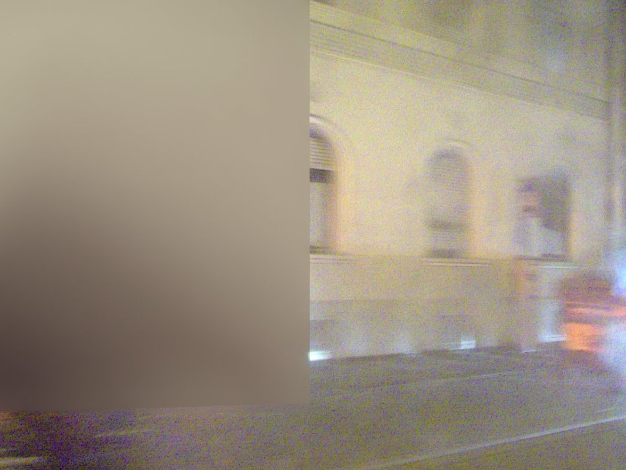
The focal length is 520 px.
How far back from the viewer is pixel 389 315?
8.73 meters

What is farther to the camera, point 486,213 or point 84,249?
point 486,213

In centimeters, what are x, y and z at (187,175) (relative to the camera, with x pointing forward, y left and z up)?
(760, 172, 79)

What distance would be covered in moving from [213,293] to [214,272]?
291 millimetres

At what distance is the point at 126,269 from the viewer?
747 cm

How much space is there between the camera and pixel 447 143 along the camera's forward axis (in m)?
9.69

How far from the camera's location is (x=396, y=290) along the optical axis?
8868 mm

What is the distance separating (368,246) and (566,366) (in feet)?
11.7

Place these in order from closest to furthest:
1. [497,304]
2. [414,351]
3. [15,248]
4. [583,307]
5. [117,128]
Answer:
[583,307] → [15,248] → [117,128] → [414,351] → [497,304]

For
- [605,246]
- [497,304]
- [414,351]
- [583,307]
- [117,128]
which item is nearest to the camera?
[583,307]

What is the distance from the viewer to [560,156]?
427 inches

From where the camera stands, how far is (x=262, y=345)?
7814 millimetres

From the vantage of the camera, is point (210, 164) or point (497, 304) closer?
point (210, 164)

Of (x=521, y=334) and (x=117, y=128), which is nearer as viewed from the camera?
(x=117, y=128)

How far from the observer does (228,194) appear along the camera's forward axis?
7814 mm

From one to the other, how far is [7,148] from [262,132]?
3181mm

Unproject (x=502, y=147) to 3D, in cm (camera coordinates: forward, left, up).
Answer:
(1005, -374, 165)

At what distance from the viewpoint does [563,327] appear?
21.7 ft

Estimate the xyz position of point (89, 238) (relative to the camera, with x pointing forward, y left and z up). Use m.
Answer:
(7.36, 2.94, -0.06)

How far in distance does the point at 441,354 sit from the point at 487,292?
5.36 ft

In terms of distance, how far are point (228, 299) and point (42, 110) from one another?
321cm

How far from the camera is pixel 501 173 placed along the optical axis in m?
10.0

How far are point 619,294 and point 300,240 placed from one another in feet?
15.7
